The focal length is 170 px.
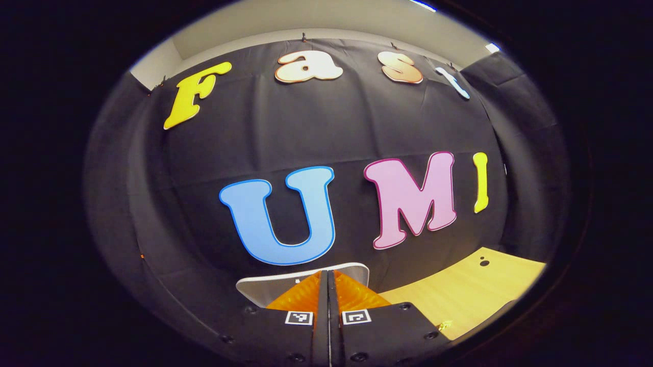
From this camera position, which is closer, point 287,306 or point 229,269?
point 287,306

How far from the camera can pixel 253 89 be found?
1.315ft

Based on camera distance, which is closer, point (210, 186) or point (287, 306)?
point (287, 306)

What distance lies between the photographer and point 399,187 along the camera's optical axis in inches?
17.52

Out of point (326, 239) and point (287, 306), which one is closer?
point (287, 306)

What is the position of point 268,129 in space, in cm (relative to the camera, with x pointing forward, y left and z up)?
(40.9, 16.5, 18.2)

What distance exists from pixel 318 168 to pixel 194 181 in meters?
0.391

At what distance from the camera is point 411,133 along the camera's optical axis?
455 millimetres

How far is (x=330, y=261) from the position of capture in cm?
44.9

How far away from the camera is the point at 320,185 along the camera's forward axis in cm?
42.5

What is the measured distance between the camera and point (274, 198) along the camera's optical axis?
414mm

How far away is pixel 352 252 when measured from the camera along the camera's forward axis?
0.453m

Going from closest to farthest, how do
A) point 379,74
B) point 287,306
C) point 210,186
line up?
point 287,306
point 210,186
point 379,74

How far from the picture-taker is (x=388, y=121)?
0.446 meters

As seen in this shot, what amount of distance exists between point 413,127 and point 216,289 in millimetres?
1017

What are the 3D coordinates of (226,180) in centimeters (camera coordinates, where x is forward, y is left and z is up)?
(39.5, 28.1, 2.0)

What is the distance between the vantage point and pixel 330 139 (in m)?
0.429

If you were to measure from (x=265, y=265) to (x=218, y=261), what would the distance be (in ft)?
0.617

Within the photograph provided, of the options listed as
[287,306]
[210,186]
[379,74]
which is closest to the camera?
[287,306]

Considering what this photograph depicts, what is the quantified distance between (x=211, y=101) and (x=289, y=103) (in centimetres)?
29.2

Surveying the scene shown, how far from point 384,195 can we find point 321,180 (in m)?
0.186

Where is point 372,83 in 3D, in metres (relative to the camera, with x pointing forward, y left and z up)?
(0.443, -0.157, 0.403)

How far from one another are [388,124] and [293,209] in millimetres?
401
